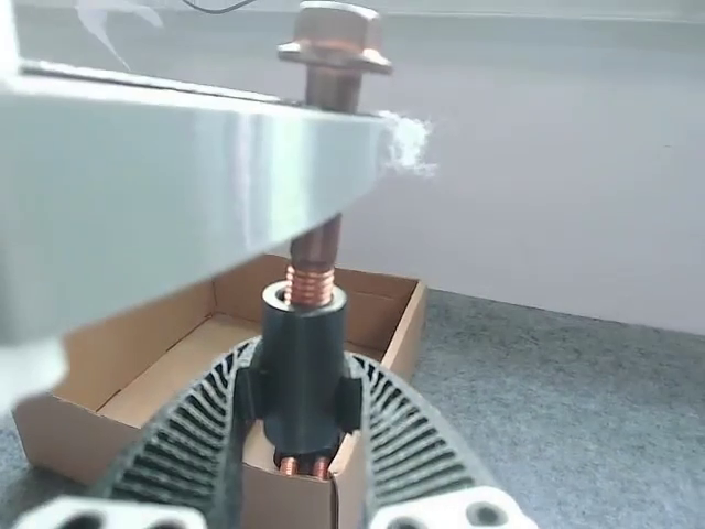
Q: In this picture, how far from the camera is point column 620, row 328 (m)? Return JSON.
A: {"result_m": 0.420}
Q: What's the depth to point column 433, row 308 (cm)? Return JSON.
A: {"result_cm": 44.9}
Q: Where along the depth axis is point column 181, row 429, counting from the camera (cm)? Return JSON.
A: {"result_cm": 9.2}
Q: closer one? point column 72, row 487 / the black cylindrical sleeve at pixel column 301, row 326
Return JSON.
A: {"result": "black cylindrical sleeve at pixel column 301, row 326"}
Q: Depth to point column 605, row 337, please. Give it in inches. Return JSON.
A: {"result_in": 16.0}
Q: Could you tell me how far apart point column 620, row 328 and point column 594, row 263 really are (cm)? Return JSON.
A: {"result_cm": 5.8}
